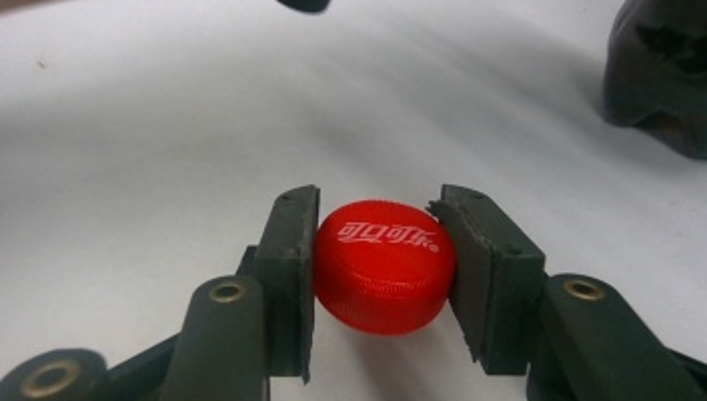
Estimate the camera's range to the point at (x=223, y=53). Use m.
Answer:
0.208 m
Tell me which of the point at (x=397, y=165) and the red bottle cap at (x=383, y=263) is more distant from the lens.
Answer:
the point at (x=397, y=165)
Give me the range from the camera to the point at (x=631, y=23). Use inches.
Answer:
5.2 in
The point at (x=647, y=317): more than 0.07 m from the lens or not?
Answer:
yes
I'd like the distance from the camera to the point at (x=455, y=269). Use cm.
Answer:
8.6 cm
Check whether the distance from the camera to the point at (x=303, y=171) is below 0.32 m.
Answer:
yes
